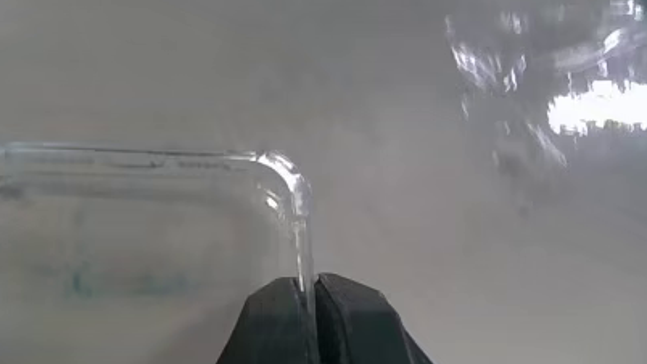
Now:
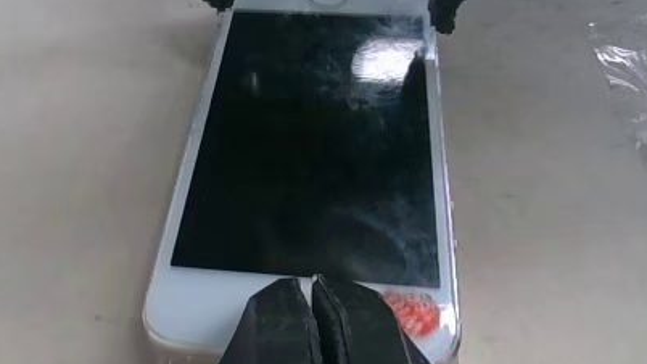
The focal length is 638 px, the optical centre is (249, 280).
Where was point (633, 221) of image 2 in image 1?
[492, 237]
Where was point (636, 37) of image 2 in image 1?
[490, 41]
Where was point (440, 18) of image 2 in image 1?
moved
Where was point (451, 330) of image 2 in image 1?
out of view
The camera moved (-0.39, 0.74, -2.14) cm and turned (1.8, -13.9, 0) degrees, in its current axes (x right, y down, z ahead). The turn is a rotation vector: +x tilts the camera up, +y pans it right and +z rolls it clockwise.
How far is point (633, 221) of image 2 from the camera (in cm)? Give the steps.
Same point in image 1: (492, 237)
Lens distortion: small
Corrected for the turn = (492, 237) rotated by (-1.8, 13.9, 0) degrees = (691, 253)
Shift in x = 691 - 633 = 58 px
Pixels from centre = 691 - 249 = 442 px
Depth = (focal length × move right - pixels from centre × move ahead) / shift = (638 × (-0.39) - 442 × (-2.14)) / 58 = (-248.82 - (-945.88)) / 58 = 697.06 / 58 = 12.0 cm
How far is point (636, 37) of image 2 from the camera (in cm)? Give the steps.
Same point in image 1: (490, 41)
Lens distortion: too large to triangulate
Depth by eye ≈ 15.4 cm
